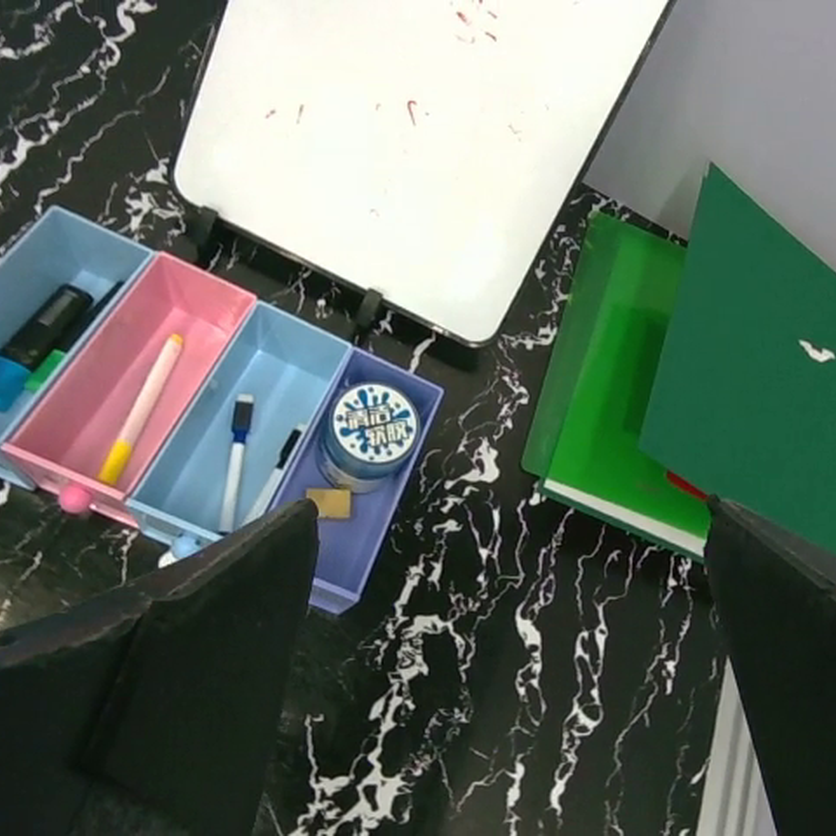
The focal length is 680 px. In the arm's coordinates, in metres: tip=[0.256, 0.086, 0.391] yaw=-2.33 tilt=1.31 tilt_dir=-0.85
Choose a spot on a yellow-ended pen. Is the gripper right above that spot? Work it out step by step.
Yellow-ended pen: pixel (148, 396)
Where the gripper would land: (336, 667)
Gap right in the image ≈ -0.154 m
Gap up in the image ≈ 0.181 m
Image right, in the arm's axes = (cos(yaw), sin(yaw)) = (cos(-2.33), sin(-2.33)) = (-0.688, -0.725)
Image up, in the arm's axes = (-sin(yaw), cos(yaw)) = (0.725, -0.688)
Move = gap right · image right + gap up · image up = -0.154 · (-0.688, -0.725) + 0.181 · (0.725, -0.688) = (0.237, -0.013) m
Target = tip + move = (0.256, 0.086) + (0.237, -0.013) = (0.493, 0.073) m
Length of the move = √(0.237² + (-0.013)²) = 0.237 m
Lined up (within 0.02 m)? 0.237 ≥ 0.02, so no
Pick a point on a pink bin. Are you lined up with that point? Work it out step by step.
Pink bin: pixel (60, 444)
Where the gripper would land: (336, 667)
Gap right in the image ≈ -0.199 m
Gap up in the image ≈ 0.134 m
Image right, in the arm's axes = (cos(yaw), sin(yaw)) = (cos(-2.33), sin(-2.33)) = (-0.688, -0.725)
Image up, in the arm's axes = (-sin(yaw), cos(yaw)) = (0.725, -0.688)
Move = gap right · image right + gap up · image up = -0.199 · (-0.688, -0.725) + 0.134 · (0.725, -0.688) = (0.234, 0.052) m
Target = tip + move = (0.256, 0.086) + (0.234, 0.052) = (0.490, 0.138) m
Length of the move = √(0.234² + 0.052²) = 0.240 m
Lined up (within 0.02 m)? 0.240 ≥ 0.02, so no
